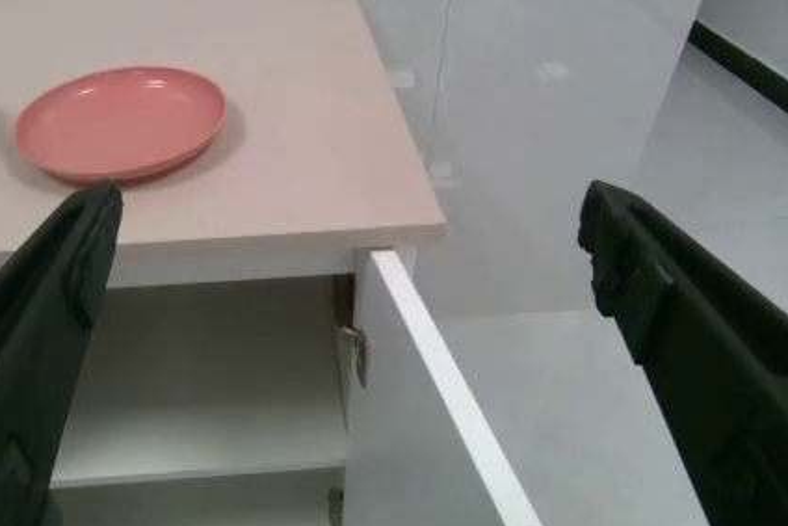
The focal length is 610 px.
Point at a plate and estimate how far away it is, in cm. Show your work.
Position in the image: (123, 121)
Edges: (15, 132), (224, 117)
Span in the image = √((224 - 15)² + (132 - 117)²) = 210 px
True span ≈ 16.3 cm
Distance = focal length · true span / span in the image = 610 · 16.3 / 210 = 47.3 cm
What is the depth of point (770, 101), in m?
1.789
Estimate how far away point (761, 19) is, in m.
1.797
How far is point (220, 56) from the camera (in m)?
0.612
